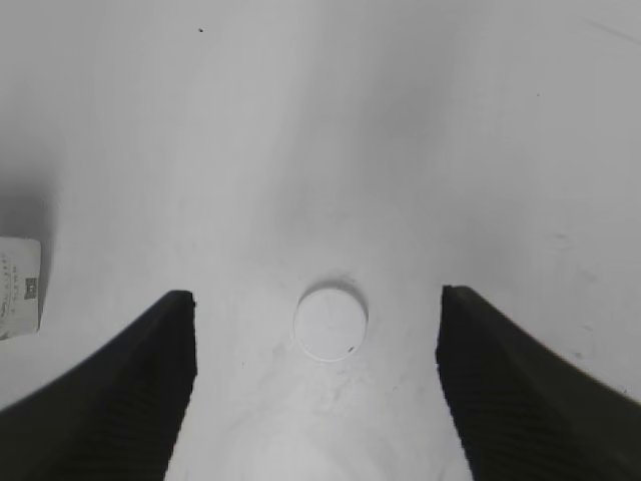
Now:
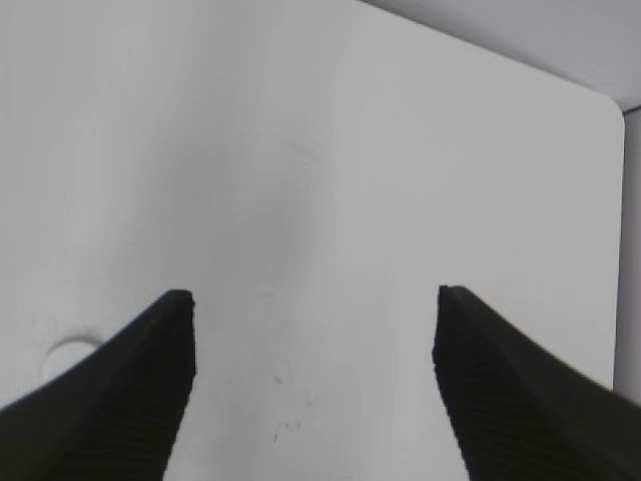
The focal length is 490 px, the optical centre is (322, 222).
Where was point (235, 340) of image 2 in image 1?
[505, 299]
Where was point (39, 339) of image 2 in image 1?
[282, 290]
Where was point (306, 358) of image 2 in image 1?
[608, 326]
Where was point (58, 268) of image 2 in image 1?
[295, 211]
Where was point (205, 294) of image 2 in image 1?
[462, 239]
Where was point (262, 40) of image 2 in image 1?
out of view
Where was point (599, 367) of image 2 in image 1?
out of view
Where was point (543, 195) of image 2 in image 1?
out of view
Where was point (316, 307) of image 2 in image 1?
[620, 256]
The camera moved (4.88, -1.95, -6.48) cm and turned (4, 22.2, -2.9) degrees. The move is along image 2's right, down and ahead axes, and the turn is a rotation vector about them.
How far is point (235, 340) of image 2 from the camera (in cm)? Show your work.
In image 1: (505, 299)
Lens distortion: small
Without the rotation = (505, 299) rotated by (-4, -22.2, 2.9) degrees = (304, 333)
Shift in x = 304 − 235 = 69 px
Pixels from centre = 304 − 322 = -18 px
Depth = (focal length × move right − pixels from centre × move ahead) ÷ shift = (490 × 4.88 − (-18) × (-6.48)) ÷ 69 = (2391.2 − 116.64) ÷ 69 = 2274.56 ÷ 69 = 33.0 cm
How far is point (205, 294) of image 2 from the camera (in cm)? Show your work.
In image 1: (462, 239)
Lens distortion: small
Without the rotation = (462, 239) rotated by (-4, -22.2, 2.9) degrees = (267, 275)
Shift in x = 267 − 205 = 62 px
Pixels from centre = 267 − 322 = -55 px
Depth = (focal length × move right − pixels from centre × move ahead) ÷ shift = (490 × 4.88 − (-55) × (-6.48)) ÷ 62 = (2391.2 − 356.4) ÷ 62 = 2034.8 ÷ 62 = 32.8 cm
